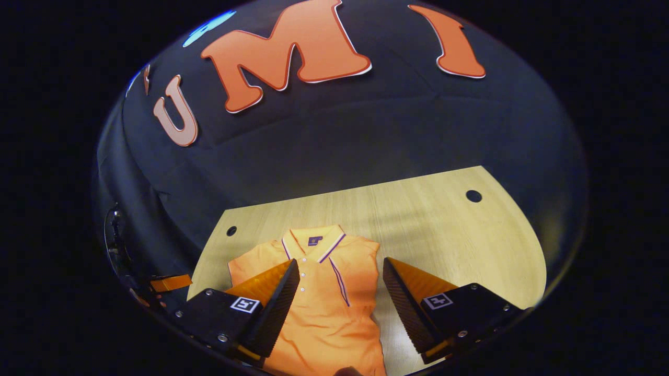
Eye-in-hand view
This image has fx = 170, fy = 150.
Find the depth of the spot at (198, 214).
Answer:
Approximately 62.3 cm.
For this image, determine the depth of the spot at (420, 215).
Answer:
Approximately 38.5 cm.
The spot at (415, 226) — depth?
Answer:
Approximately 36.5 cm.
How far away does the spot at (219, 102) sit from the point where this was shot?
Answer:
Approximately 27.9 cm.
Depth ordering question: the spot at (466, 215) in front of the spot at (272, 252) relative to the camera? Answer yes or no.
Answer:
Yes.
